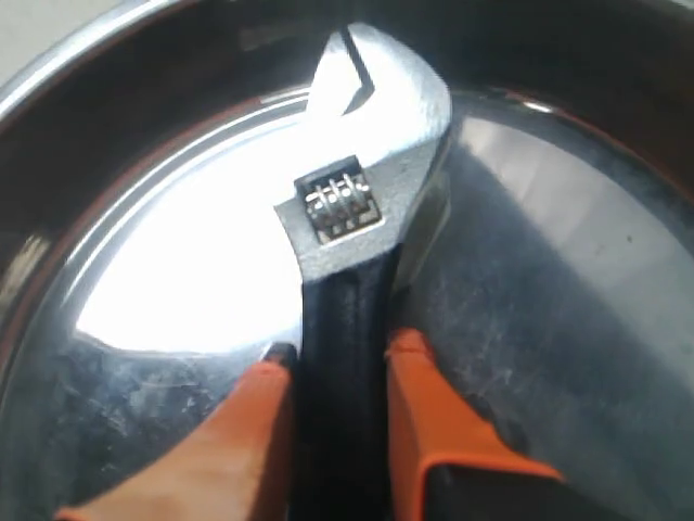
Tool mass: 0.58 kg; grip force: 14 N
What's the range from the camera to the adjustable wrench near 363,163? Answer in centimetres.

The estimated depth of the adjustable wrench near 363,163 from the camera is 9.5 centimeters.

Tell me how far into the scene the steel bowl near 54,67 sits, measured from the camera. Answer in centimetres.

In this image, the depth of the steel bowl near 54,67 is roughly 12.6 centimeters.

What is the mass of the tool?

0.58 kg

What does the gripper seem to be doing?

It seems to be picking up a hand tool from a shiny metal container or setting it down there.

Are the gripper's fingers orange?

Yes, the gripper's fingers are orange.

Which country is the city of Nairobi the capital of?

Nairobi is the capital of Kenya.

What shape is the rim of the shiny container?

The rim looks round.

